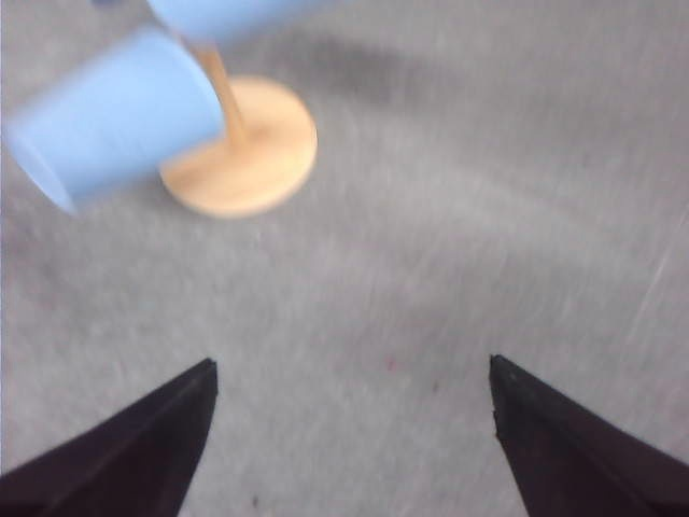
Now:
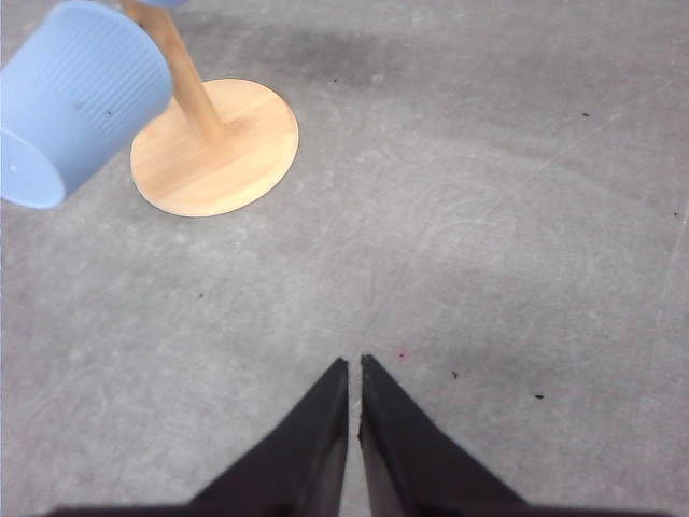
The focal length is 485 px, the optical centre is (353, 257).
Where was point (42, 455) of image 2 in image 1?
[60, 418]
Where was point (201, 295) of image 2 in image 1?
[215, 287]
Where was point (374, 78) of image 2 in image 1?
[393, 94]
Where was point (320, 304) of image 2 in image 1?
[322, 309]
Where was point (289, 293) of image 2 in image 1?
[295, 295]
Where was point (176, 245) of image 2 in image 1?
[194, 238]
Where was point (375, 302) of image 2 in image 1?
[372, 312]
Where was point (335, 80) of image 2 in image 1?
[356, 91]
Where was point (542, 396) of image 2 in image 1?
hidden
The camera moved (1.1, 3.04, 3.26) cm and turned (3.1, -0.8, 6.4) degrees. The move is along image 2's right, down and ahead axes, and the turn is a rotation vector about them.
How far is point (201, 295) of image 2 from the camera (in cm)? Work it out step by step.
Match in image 1: (215, 287)
Lens distortion: small
Corrected for the turn = (215, 287) rotated by (-3.1, 0.8, -6.4) degrees = (227, 328)
Disparity in y = 328 - 295 = 33 px
Pixels from centre = 328 - 257 = 71 px
Depth = (focal length * move down - pixels from centre * move ahead) / disparity = (485 * 3.04 - 71 * 3.26) / 33 = (1474.4 - 231.46) / 33 = 1242.94 / 33 = 37.7 cm
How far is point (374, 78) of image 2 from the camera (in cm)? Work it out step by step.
Match in image 1: (393, 94)
Lens distortion: small
Corrected for the turn = (393, 94) rotated by (-3.1, 0.8, -6.4) degrees = (382, 119)
Disparity in y = 119 - 78 = 41 px
Pixels from centre = 119 - 257 = -138 px
Depth = (focal length * move down - pixels from centre * move ahead) / disparity = (485 * 3.04 - (-138) * 3.26) / 41 = (1474.4 - (-449.88)) / 41 = 1924.28 / 41 = 46.9 cm
